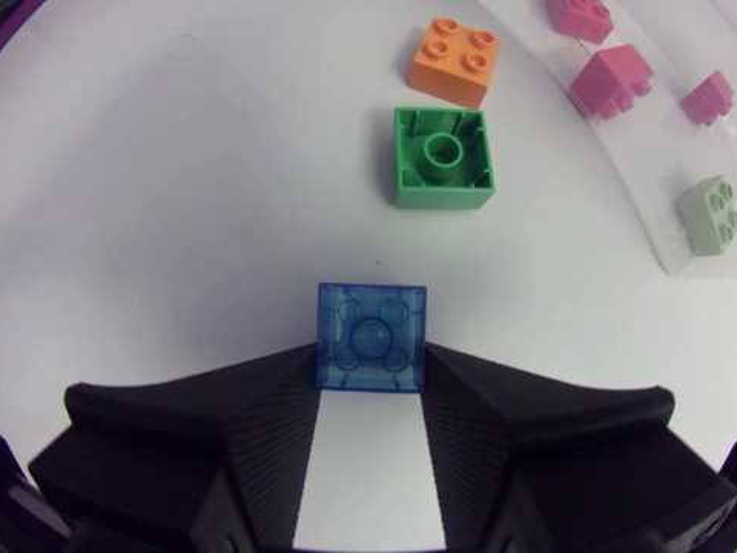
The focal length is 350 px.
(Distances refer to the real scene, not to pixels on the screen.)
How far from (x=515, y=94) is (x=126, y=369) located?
212 mm

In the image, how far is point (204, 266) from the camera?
0.126 m

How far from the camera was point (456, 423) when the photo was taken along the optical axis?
0.066 m

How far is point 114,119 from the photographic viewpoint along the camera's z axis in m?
0.137

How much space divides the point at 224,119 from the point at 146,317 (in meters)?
0.092

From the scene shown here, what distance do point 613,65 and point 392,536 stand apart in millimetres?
213

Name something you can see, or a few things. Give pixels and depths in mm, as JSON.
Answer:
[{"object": "orange brick", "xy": [455, 59], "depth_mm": 115}, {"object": "blue brick", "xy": [375, 341], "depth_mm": 95}, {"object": "green brick", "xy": [441, 157], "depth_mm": 116}]

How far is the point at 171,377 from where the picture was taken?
4.76 inches

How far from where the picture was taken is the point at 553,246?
4.89 inches

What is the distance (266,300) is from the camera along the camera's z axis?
12.4 centimetres

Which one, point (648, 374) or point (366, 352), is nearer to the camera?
point (366, 352)

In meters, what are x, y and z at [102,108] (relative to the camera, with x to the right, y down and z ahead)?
(-0.154, -0.093, 0.139)

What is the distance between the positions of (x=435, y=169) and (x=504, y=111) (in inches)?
2.26

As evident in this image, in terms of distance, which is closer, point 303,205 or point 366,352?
point 366,352

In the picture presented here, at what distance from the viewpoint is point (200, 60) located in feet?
0.459

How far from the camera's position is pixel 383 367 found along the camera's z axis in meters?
0.095

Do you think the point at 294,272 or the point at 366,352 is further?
the point at 294,272

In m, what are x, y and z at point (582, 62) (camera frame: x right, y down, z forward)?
(0.115, -0.114, 0.135)
